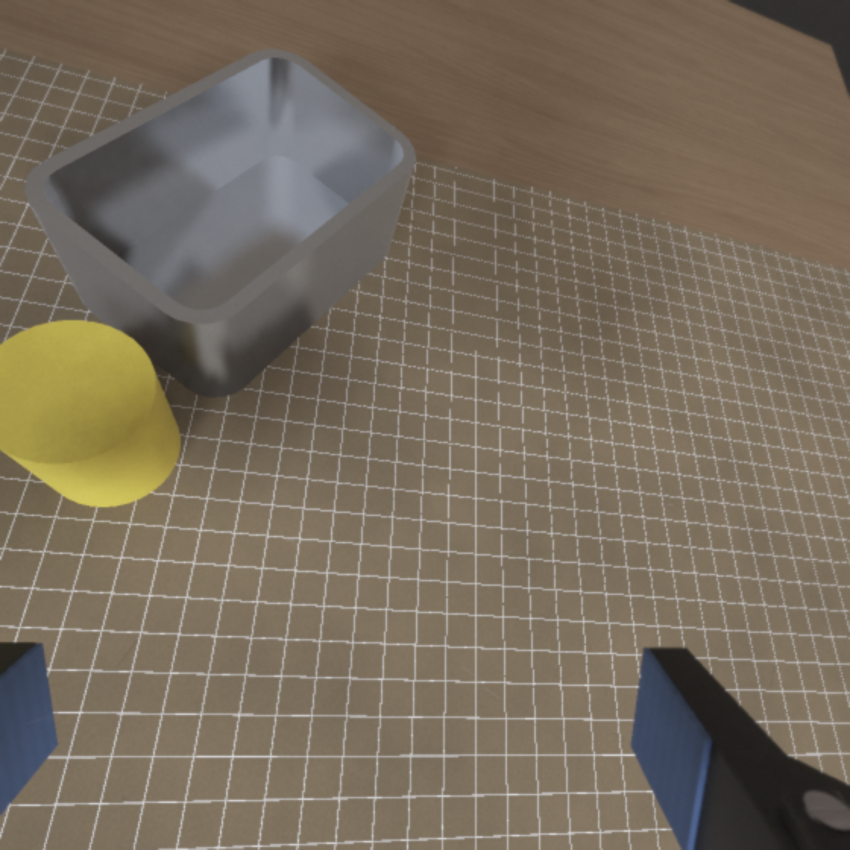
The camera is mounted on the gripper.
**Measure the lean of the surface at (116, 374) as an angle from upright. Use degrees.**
90

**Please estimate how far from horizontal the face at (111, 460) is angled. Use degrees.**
90

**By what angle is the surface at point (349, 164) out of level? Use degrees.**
90

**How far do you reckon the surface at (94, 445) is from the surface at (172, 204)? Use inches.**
4

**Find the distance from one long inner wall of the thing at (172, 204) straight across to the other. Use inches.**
2

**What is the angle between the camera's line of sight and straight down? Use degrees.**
27

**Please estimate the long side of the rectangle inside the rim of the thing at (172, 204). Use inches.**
4

